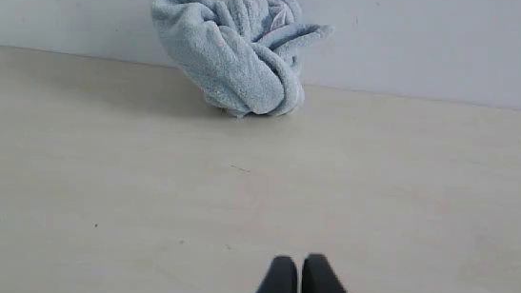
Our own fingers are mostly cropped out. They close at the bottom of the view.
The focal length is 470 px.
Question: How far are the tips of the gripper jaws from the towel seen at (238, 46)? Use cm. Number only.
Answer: 42.6

